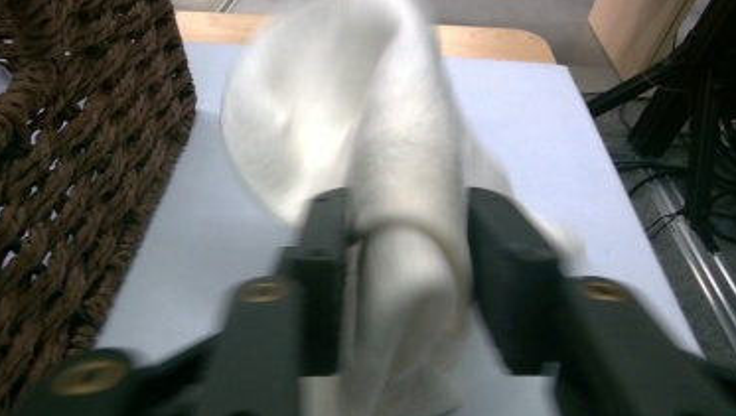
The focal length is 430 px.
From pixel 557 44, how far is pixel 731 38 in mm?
764

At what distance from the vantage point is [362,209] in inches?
3.68

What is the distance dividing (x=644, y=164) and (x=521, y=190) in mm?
1219

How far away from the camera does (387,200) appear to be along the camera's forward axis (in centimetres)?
9.1

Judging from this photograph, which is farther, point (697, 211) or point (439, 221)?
point (697, 211)

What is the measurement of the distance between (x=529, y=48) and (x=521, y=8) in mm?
1768

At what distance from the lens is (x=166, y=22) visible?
7.40 inches

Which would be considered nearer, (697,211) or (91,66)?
(91,66)

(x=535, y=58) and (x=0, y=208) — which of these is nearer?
(x=0, y=208)

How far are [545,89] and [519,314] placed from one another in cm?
20.9

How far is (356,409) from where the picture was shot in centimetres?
9.2

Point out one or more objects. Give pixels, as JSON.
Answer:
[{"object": "white cloth", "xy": [371, 164]}]

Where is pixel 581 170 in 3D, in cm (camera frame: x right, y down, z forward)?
(10.2, -1.8, 20.3)

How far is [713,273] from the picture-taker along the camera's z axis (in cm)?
96.3

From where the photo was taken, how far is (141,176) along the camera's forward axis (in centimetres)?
17.2

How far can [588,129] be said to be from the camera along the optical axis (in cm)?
22.5

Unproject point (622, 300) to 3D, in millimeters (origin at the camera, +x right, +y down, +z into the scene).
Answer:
(40, 15, 67)

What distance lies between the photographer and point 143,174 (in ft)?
0.568
